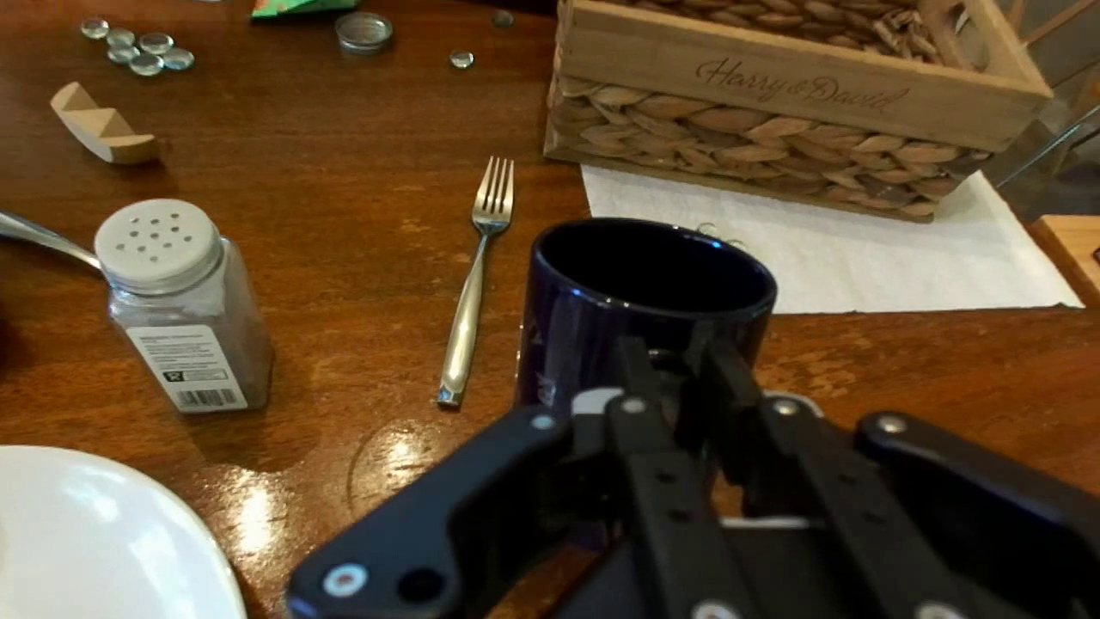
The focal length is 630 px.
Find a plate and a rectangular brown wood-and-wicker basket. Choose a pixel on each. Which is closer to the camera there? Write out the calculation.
Plate: pixel (113, 555), depth ≈ 25.5 cm
Rectangular brown wood-and-wicker basket: pixel (838, 104), depth ≈ 40.0 cm
Compare the depths: 25.5 < 40.0
Answer: plate
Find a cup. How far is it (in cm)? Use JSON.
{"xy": [639, 278], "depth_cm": 23.3}
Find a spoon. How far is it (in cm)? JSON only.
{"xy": [17, 229], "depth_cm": 34.1}
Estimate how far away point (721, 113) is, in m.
0.411
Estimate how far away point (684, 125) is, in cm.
42.4
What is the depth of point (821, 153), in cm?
43.1
